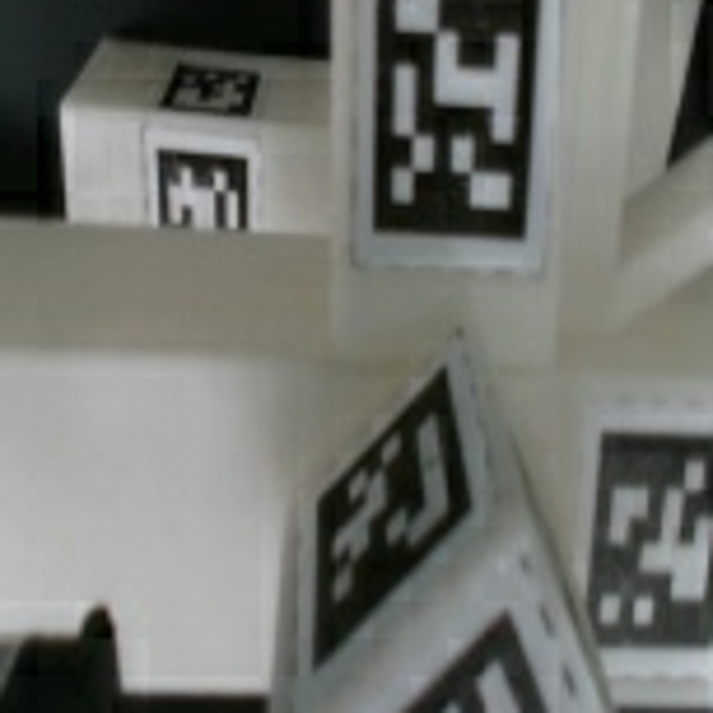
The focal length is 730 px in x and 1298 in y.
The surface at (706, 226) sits 105 mm from the camera.
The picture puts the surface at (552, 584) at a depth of 67 mm.
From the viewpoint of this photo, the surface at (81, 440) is 103 mm away.
